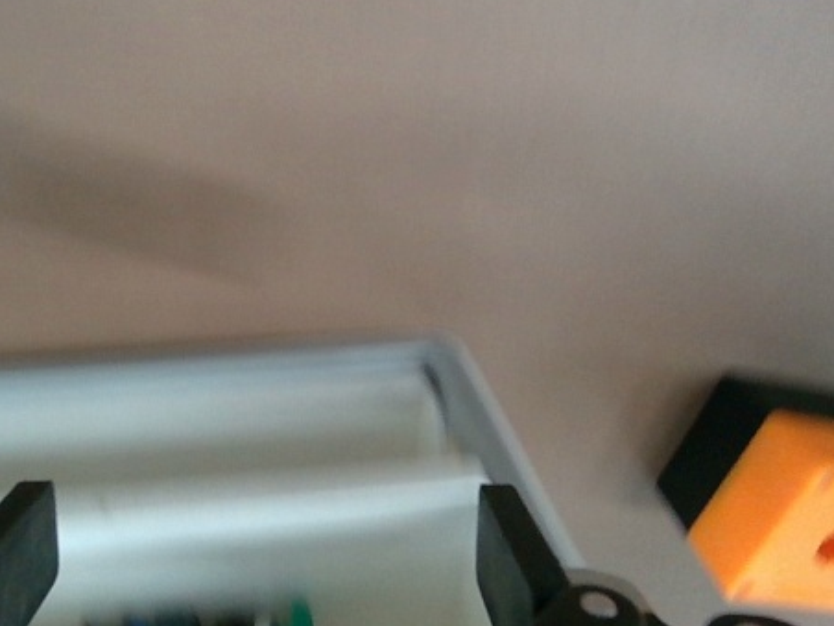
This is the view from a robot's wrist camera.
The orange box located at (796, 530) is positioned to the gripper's right.
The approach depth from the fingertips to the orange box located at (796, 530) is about 12.4cm.
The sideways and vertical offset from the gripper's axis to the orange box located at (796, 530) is 21.0cm right and 6.3cm down.
